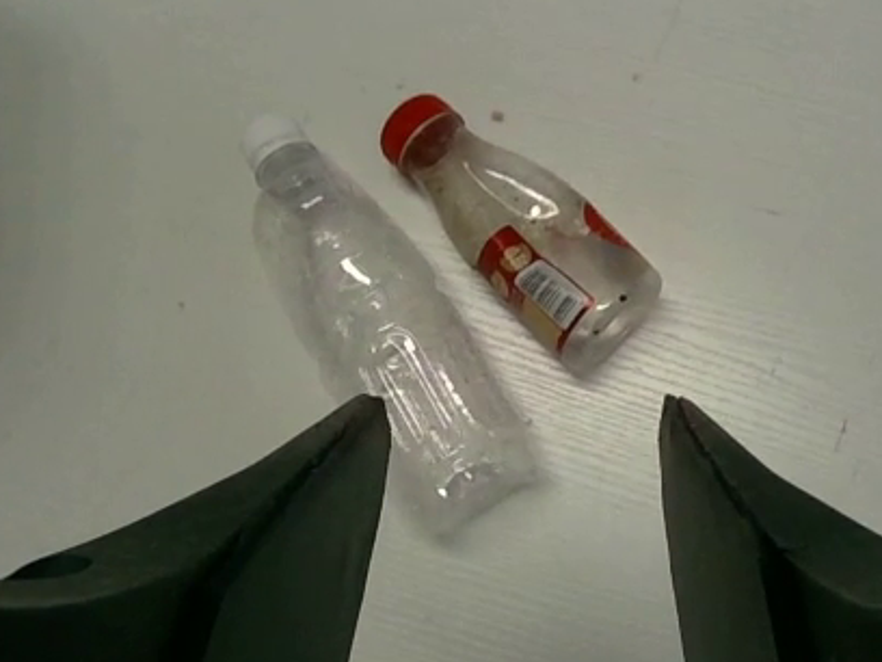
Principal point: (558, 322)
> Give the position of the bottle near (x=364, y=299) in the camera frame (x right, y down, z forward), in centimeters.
(-8.7, -1.0, 37.8)
